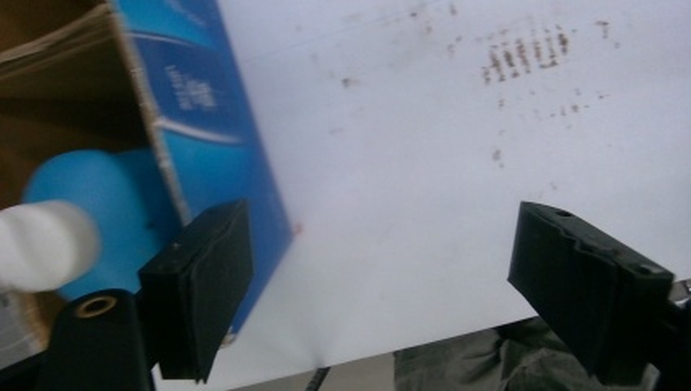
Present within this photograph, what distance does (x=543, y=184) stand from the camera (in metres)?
0.312

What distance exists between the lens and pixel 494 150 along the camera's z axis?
30.6 cm

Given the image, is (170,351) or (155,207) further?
(155,207)

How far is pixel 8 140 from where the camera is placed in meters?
0.181

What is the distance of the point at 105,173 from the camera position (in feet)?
0.498

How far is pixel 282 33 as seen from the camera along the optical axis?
290 millimetres

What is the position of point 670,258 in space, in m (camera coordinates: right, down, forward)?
(0.299, 0.057, 0.323)

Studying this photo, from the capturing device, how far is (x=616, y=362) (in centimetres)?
7.0

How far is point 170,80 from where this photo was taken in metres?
0.166

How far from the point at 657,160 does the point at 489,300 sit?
0.622ft

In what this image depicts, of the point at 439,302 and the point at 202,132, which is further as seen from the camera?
the point at 439,302

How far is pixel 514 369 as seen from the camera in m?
0.485

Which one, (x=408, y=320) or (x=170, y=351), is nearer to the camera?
(x=170, y=351)

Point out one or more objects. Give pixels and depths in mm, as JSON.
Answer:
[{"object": "blue bottle", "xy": [88, 184], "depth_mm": 147}]

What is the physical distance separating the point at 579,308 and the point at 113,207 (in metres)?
0.167

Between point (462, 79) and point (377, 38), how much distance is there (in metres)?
0.078

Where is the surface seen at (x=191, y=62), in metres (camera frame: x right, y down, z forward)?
(-0.087, -0.075, 0.197)

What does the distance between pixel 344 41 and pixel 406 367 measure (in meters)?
0.416
